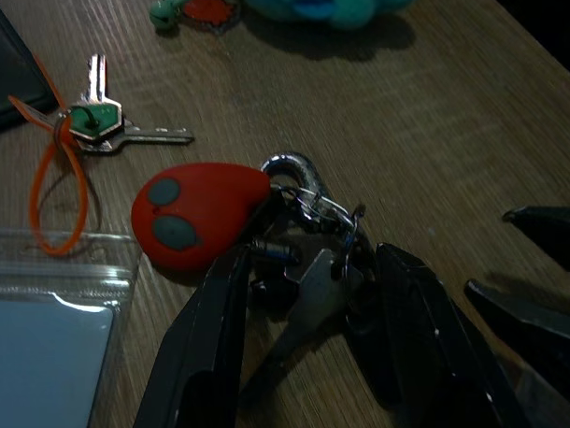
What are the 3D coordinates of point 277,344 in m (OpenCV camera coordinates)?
(-0.002, 0.041, 0.118)

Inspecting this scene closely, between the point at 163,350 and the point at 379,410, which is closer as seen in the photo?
the point at 163,350

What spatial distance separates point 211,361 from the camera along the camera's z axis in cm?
6.6

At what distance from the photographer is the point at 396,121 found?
0.556 ft

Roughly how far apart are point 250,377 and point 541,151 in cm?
16.3

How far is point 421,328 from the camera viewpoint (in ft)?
0.253

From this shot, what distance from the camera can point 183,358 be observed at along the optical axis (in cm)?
6.8

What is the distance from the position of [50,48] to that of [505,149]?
0.208 metres

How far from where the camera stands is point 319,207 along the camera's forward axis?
133 mm

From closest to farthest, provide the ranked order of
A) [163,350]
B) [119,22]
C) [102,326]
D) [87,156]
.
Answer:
1. [163,350]
2. [102,326]
3. [87,156]
4. [119,22]

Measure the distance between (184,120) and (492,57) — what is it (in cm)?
16.5

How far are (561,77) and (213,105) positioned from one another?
18.6 centimetres

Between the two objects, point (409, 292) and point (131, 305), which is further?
point (131, 305)

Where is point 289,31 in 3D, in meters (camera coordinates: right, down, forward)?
(0.002, -0.091, 0.186)

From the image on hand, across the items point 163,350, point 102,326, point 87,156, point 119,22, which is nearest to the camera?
point 163,350

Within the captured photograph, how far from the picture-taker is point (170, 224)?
0.385 feet

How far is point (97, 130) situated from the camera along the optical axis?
0.142 meters

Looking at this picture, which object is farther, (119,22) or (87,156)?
(119,22)

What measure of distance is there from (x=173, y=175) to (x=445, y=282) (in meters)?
0.104

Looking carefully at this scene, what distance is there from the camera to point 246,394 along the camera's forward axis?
0.113 m

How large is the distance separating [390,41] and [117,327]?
7.09 inches

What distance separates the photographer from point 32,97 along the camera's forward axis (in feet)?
0.476

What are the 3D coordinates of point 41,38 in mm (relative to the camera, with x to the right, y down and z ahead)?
(-108, -78, 166)
